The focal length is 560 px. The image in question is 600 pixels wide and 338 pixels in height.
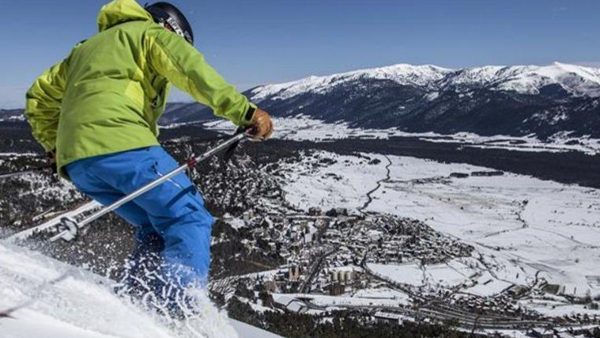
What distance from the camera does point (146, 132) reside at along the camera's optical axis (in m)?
3.68

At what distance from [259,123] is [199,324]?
1.42 m

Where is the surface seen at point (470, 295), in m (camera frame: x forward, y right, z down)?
(63.54, 19.73, 14.62)

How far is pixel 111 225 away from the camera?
18.1 m

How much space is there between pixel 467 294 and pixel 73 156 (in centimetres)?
6520

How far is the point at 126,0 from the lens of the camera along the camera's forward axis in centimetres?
389

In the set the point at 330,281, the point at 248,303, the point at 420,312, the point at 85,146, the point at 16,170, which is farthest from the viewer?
the point at 330,281

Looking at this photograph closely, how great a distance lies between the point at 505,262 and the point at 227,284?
5010cm

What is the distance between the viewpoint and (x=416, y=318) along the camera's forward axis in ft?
166

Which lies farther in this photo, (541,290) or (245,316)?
(541,290)

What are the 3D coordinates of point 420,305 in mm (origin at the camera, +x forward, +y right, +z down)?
(57571, 12565, 14311)

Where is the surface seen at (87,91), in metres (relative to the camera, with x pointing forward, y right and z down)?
(3.58, -1.35, -0.49)

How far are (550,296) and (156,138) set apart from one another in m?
69.8

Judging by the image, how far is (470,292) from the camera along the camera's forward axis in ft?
212

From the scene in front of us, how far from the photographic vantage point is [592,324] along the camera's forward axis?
54.9 m

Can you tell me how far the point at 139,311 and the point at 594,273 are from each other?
276 feet

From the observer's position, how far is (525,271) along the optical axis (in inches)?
2912

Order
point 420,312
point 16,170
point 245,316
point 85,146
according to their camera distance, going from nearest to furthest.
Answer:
point 85,146
point 16,170
point 245,316
point 420,312

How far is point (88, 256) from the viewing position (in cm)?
702

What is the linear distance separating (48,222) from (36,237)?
1062 mm

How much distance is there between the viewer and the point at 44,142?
4546 mm

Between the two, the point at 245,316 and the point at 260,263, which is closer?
the point at 245,316

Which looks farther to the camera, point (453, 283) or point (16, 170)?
point (453, 283)
